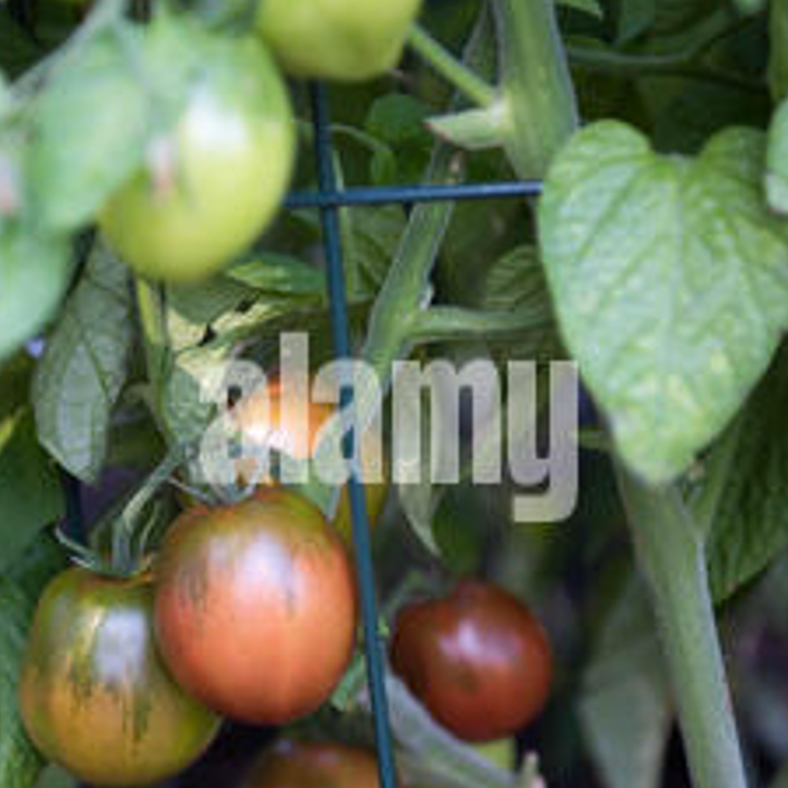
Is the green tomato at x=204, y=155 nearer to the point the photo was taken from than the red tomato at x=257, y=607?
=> yes
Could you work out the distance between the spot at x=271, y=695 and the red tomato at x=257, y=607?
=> about 0.030 m
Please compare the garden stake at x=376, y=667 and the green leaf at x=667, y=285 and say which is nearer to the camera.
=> the green leaf
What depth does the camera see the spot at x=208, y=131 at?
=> about 0.601 m
